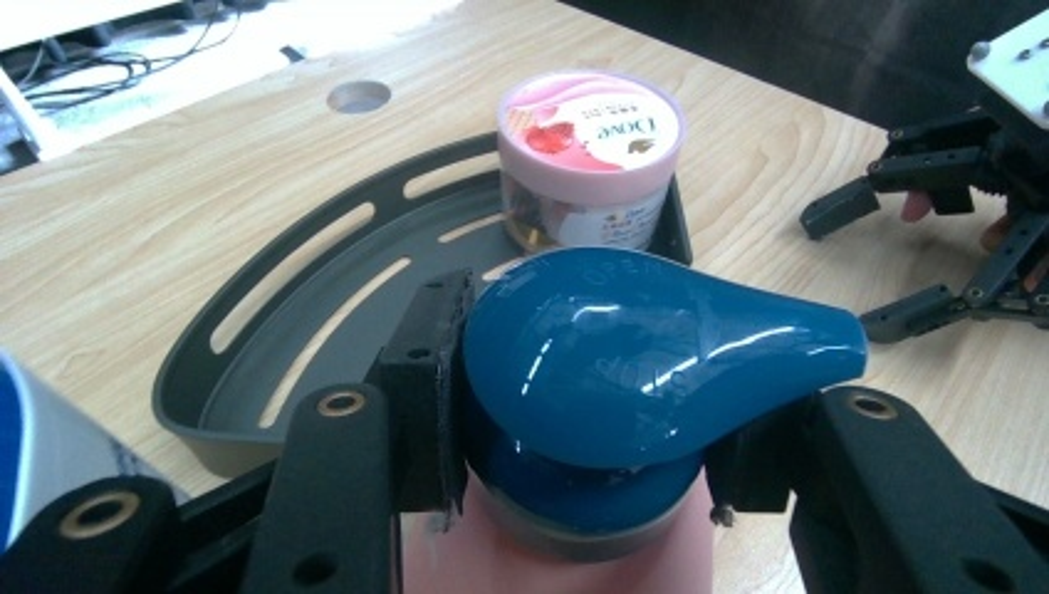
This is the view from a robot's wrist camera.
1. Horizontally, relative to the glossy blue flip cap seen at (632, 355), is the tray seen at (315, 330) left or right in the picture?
Left.
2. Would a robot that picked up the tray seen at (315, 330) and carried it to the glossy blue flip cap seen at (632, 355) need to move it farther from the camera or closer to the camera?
Closer.
